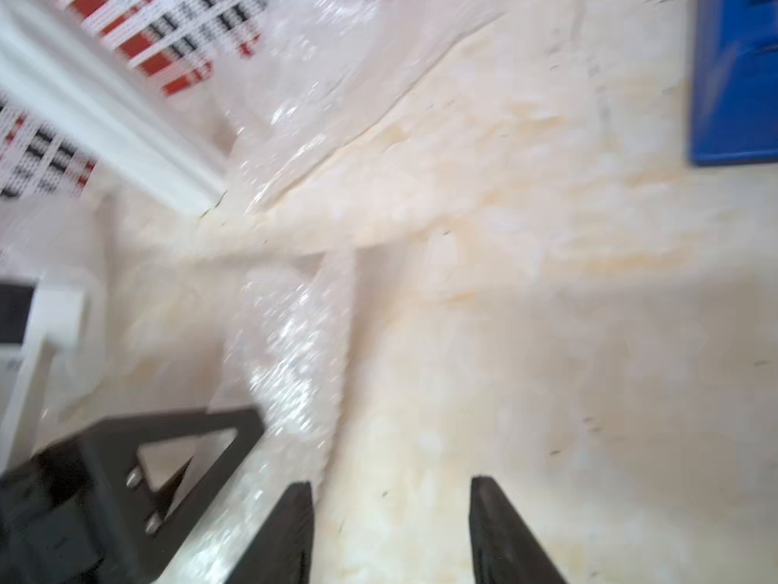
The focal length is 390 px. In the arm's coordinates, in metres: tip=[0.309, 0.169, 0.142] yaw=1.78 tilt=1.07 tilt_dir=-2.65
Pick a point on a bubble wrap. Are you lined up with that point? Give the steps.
Bubble wrap: at (290, 327)
Spot straight below the gripper: (508, 530)
Offset right in the picture ≈ -0.099 m
Offset up in the picture ≈ 0.097 m
Picture right, in the arm's axes = (cos(yaw), sin(yaw)) = (cos(1.78), sin(1.78)) = (-0.208, 0.978)
Picture up, in the arm's axes = (-sin(yaw), cos(yaw)) = (-0.978, -0.208)
Move = offset right · picture right + offset up · picture up = -0.099 · (-0.208, 0.978) + 0.097 · (-0.978, -0.208) = (-0.074, -0.117) m
New position = tip + move = (0.309, 0.169) + (-0.074, -0.117) = (0.235, 0.052) m
Length of the move = √((-0.074)² + (-0.117)²) = 0.138 m
Lined up (within 0.02 m)? 0.138 ≥ 0.02, so no
